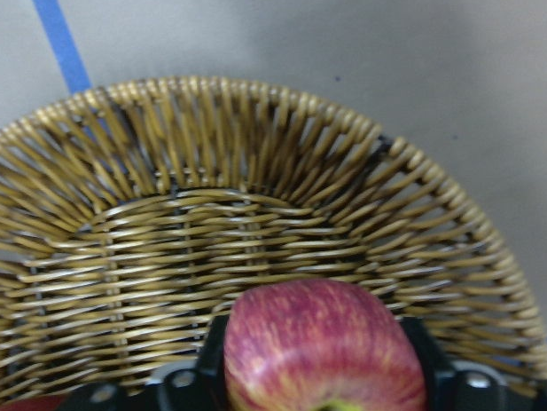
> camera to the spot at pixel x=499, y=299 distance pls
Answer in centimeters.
About 14.3 centimeters
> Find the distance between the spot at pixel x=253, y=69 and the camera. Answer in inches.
About 6.8 inches
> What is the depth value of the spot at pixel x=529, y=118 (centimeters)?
About 17.4 centimeters
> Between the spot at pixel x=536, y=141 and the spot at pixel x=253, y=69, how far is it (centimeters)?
About 12.6 centimeters
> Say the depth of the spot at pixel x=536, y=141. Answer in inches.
About 6.9 inches
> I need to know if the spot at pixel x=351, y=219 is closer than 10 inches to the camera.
Yes
